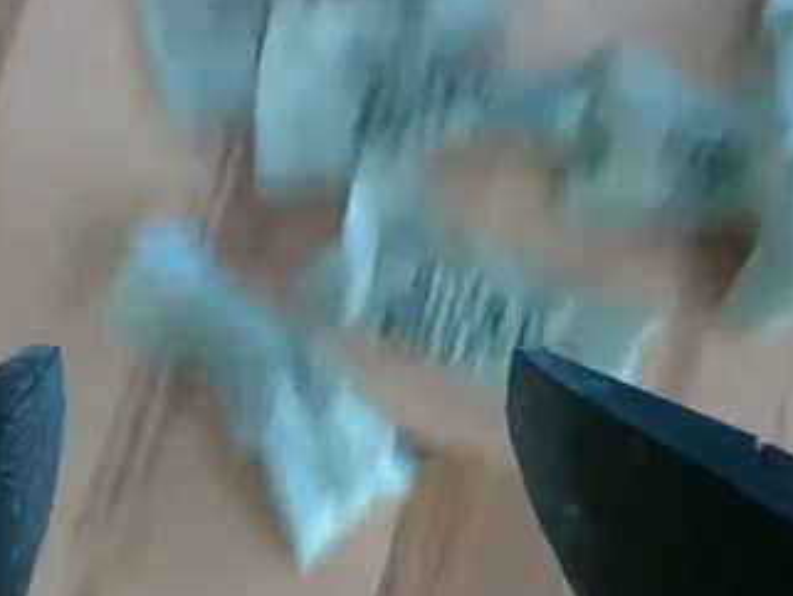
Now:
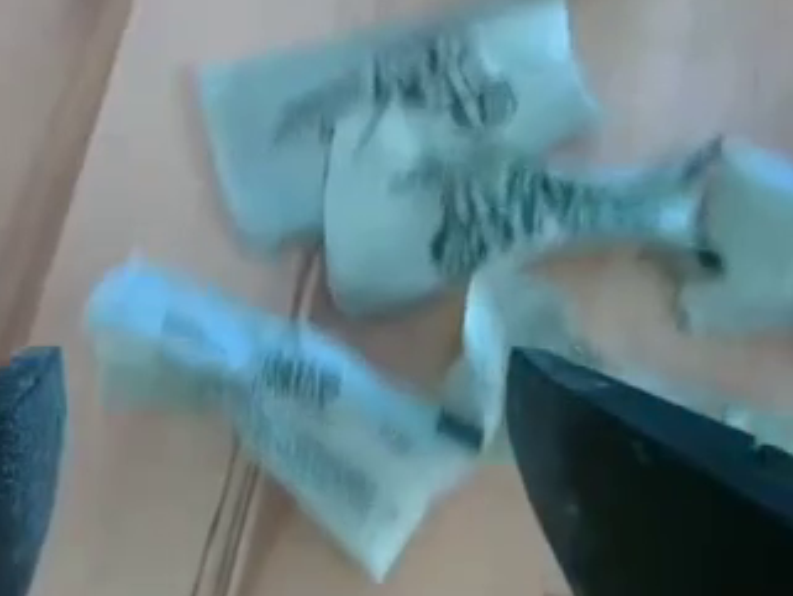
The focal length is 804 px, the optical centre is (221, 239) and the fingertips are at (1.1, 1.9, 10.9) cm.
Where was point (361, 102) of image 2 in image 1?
out of view
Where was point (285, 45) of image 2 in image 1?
out of view
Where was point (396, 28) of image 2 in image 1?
out of view
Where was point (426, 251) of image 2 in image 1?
[349, 133]
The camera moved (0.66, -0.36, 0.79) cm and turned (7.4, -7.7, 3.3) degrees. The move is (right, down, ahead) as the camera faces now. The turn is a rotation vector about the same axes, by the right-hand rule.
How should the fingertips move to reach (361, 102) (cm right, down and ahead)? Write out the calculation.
Same point in image 1: out of view, so can't triangulate
Depth: about 13.2 cm
Right of the camera = (x - centre x) * depth / focal length = (361 - 221) * 13.2 / 804 = 2.3 cm
Down from the camera = (y - centre y) * depth / focal length = (102 - 239) * 13.2 / 804 = -2.2 cm
Offset = (right, down, depth) - fingertips = (2.3, -2.2, 13.2) - (1.1, 1.9, 10.9) = (1.2, -4.1, 2.3) cm
Between the fingers? no
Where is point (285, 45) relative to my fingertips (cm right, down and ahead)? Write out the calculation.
Same point in image 1: out of view, so can't triangulate
Depth: about 13.9 cm
Right of the camera = (x - centre x) * depth / focal length = (285 - 221) * 13.9 / 804 = 1.1 cm
Down from the camera = (y - centre y) * depth / focal length = (45 - 239) * 13.9 / 804 = -3.4 cm
Offset = (right, down, depth) - fingertips = (1.1, -3.4, 13.9) - (1.1, 1.9, 10.9) = (0.0, -5.3, 3.0) cm
Between the fingers? no
